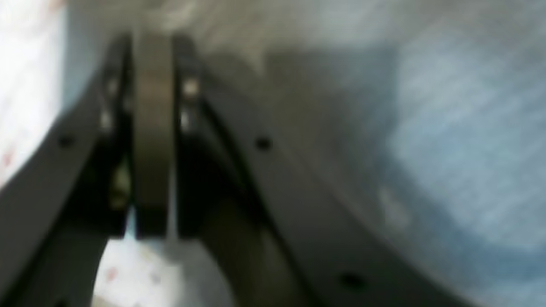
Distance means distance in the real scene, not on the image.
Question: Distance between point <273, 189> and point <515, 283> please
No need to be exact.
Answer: The straight-line distance between point <273, 189> and point <515, 283> is 15 centimetres.

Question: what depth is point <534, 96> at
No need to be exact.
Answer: By my estimate, point <534, 96> is 18 centimetres from the camera.

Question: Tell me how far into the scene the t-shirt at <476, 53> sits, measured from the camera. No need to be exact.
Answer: From the viewpoint of this photo, the t-shirt at <476, 53> is 17 centimetres away.

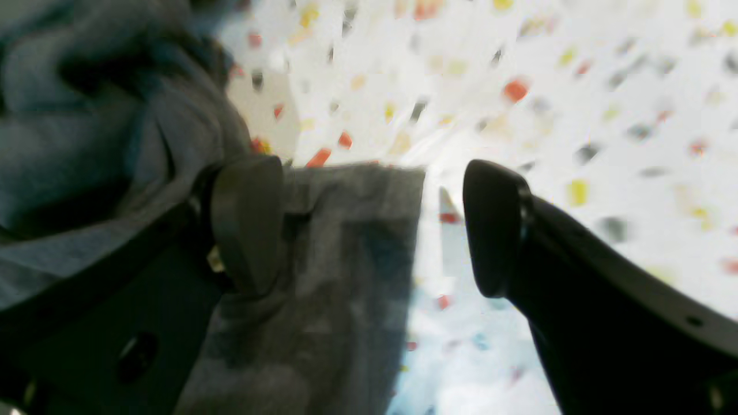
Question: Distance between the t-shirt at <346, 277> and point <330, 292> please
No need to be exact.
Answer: The straight-line distance between the t-shirt at <346, 277> and point <330, 292> is 1 centimetre.

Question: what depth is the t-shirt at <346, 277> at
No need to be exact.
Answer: By my estimate, the t-shirt at <346, 277> is 16 centimetres from the camera.

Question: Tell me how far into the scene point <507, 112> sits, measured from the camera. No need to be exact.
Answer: From the viewpoint of this photo, point <507, 112> is 16 centimetres away.

